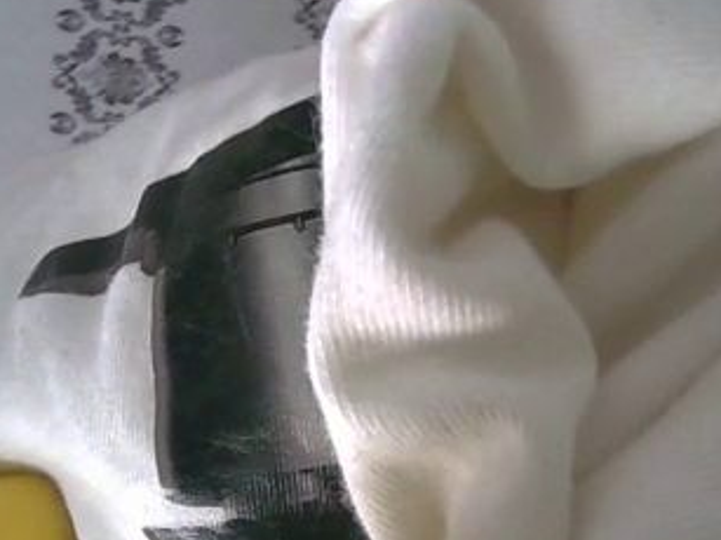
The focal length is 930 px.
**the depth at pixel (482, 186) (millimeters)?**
70

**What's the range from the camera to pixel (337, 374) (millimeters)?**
70

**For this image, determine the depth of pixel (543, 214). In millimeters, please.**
73

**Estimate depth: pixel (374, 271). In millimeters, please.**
67

